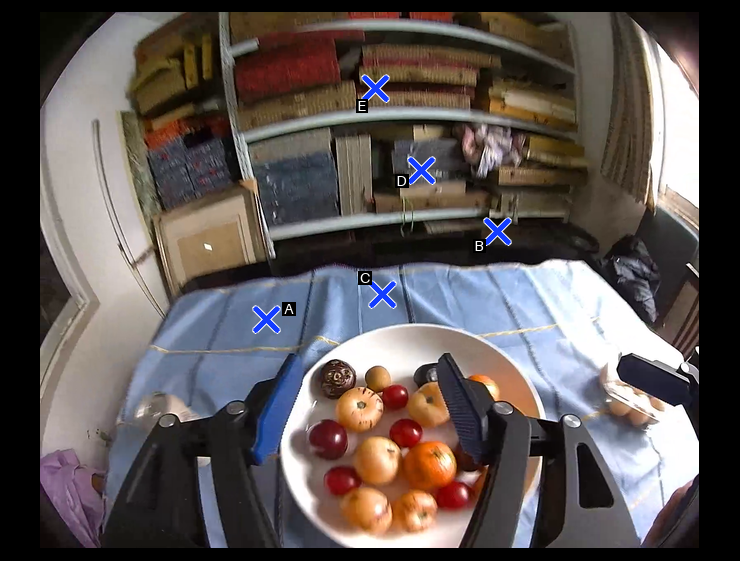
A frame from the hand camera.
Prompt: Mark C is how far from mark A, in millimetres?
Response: Approx. 193 millimetres.

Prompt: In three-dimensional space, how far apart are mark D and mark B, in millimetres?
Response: Approx. 553 millimetres.

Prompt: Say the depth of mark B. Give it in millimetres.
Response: Approx. 1270 millimetres.

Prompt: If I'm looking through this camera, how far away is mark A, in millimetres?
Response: Approx. 384 millimetres.

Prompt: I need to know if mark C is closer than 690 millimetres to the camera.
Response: Yes.

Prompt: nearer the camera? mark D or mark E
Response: Mark E.

